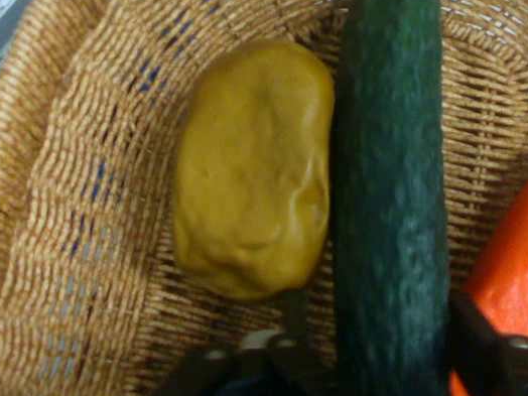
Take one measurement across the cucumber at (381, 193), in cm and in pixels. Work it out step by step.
Real span: about 3.6 cm
Endpoints: (331, 195), (443, 191)
Span in pixels = sqrt((443 - 331)^2 + (195 - 191)^2) = 112 px
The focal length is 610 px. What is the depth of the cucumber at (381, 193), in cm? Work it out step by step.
Depth = focal length * real span / span in pixels = 610 * 3.6 / 112 = 19.6 cm
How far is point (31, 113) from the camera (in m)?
0.19
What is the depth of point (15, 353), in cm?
19.9
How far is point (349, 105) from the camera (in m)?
0.21
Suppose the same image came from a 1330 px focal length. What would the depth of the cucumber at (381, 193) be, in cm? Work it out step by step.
Depth = focal length * real span / span in pixels = 1330 * 3.6 / 112 = 42.8 cm
